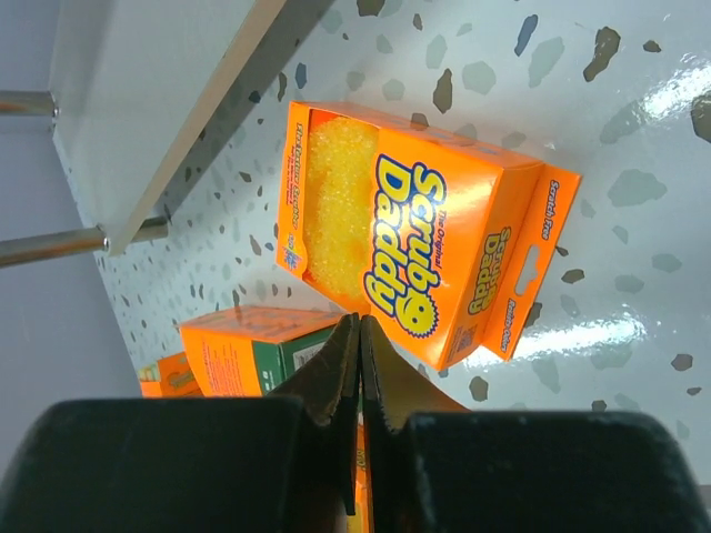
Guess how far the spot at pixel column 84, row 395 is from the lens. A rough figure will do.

about 72cm

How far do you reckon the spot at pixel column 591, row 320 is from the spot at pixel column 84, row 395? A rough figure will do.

about 79cm

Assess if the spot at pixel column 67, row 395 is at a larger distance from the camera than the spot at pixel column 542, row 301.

yep

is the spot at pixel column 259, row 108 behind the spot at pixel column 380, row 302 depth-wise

yep

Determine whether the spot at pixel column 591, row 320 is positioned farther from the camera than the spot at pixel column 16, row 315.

nope

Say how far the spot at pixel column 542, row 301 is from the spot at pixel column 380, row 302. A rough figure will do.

about 8cm

